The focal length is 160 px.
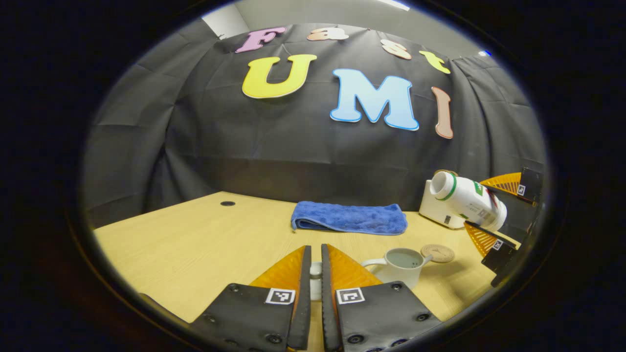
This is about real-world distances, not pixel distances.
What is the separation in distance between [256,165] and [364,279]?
0.64m

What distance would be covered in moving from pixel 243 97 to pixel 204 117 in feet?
0.75

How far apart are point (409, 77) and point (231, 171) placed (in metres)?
1.05

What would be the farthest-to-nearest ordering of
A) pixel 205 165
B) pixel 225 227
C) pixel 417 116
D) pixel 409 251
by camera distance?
pixel 205 165 > pixel 417 116 > pixel 225 227 > pixel 409 251

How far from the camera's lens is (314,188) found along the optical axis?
2.051 feet

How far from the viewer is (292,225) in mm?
379

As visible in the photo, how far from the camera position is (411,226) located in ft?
1.40

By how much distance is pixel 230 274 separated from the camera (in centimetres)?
17.2

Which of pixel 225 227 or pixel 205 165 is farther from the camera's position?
pixel 205 165

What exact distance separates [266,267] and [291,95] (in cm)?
69.9

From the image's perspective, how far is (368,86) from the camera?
560 millimetres

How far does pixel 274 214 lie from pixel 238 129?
1.454 ft

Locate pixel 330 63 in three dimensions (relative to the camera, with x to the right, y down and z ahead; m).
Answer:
(0.088, -0.662, 0.579)

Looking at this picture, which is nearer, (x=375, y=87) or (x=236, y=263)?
(x=236, y=263)

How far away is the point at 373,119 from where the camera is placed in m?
0.57

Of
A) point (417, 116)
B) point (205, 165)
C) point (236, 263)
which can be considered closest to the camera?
point (236, 263)

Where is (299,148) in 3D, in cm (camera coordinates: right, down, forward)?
(-5.6, -13.2, 60.8)

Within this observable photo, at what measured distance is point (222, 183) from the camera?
66.2cm

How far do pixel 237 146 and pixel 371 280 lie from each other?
693mm

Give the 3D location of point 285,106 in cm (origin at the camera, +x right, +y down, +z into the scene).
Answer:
(-12.0, -35.1, 59.7)

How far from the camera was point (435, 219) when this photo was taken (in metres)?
0.43

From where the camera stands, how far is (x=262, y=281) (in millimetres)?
64

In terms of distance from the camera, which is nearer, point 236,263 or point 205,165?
point 236,263
